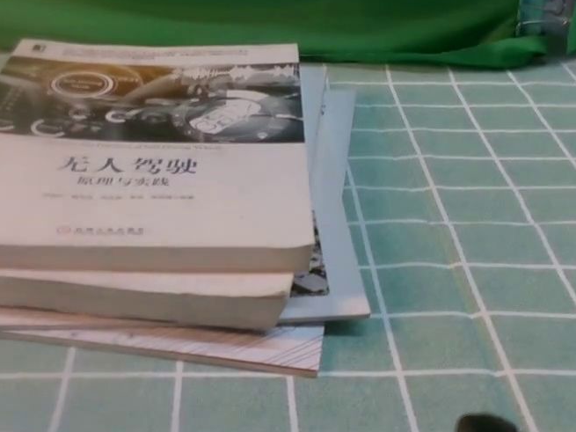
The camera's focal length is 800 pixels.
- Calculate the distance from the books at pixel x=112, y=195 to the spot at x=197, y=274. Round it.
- 6cm
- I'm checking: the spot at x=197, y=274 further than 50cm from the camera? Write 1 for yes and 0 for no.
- 0
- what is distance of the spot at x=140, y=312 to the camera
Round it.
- 33cm
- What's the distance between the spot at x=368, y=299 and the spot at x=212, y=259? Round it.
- 8cm
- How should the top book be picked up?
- Grip it firmly by its edges and lift it level so the ones beneath don't slide.
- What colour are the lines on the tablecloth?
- White
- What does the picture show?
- A stack of books and thin booklets lies on a checked cloth, with green fabric behind it.
